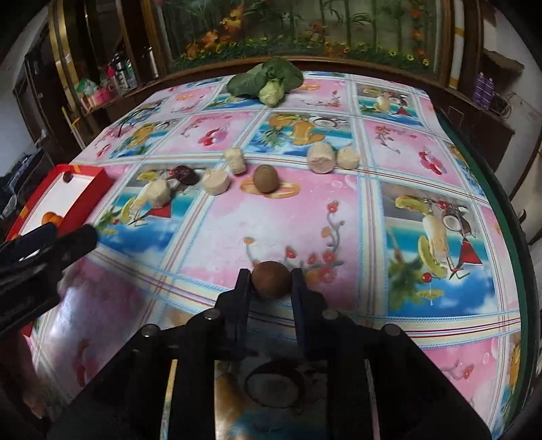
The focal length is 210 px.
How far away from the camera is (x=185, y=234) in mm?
160

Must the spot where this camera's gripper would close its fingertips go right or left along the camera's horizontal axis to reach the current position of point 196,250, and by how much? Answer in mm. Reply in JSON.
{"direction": "left", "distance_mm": 55}

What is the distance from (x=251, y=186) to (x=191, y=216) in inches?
2.35

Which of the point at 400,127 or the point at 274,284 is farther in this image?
the point at 400,127

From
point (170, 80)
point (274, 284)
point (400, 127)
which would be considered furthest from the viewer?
point (170, 80)

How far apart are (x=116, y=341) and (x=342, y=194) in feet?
0.72

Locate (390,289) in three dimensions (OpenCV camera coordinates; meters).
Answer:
(0.080, 0.044, 0.116)

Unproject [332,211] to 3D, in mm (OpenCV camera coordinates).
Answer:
(51, -9, 161)

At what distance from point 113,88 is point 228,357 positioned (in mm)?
2048

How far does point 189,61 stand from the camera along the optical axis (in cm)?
98.2

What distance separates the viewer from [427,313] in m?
0.10

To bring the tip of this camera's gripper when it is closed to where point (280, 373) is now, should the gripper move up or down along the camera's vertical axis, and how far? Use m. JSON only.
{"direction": "down", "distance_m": 0.047}

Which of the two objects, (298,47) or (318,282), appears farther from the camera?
(298,47)

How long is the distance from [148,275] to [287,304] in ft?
0.35

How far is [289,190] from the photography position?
0.588ft

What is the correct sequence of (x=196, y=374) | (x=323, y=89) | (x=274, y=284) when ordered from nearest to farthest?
(x=196, y=374), (x=274, y=284), (x=323, y=89)

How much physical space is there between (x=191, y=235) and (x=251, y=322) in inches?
3.31

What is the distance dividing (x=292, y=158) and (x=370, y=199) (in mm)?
90

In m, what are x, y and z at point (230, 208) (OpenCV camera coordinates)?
(-0.031, -0.012, 0.172)

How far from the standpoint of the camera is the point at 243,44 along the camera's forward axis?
2.912 ft

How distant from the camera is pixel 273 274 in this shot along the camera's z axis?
0.10 m

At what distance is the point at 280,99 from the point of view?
1.003 feet

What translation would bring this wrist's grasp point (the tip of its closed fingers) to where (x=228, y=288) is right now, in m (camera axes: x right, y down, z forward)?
(-0.027, 0.006, 0.000)

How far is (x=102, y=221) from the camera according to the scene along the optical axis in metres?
0.18

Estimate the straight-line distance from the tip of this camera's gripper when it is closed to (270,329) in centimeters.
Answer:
3.2

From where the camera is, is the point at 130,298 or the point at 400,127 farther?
the point at 400,127

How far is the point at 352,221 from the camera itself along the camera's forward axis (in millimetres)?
152
